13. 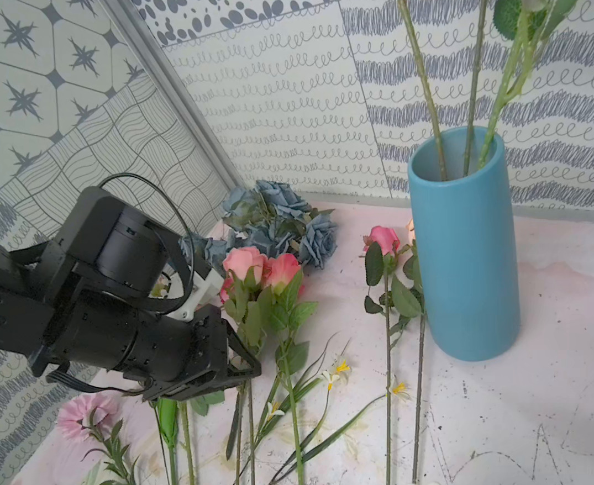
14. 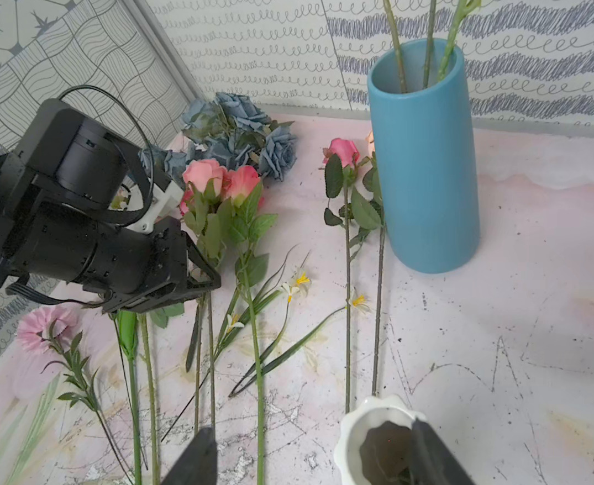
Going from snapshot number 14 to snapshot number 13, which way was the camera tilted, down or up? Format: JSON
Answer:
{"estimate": "up"}
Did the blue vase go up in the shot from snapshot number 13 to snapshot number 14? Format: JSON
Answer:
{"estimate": "yes"}
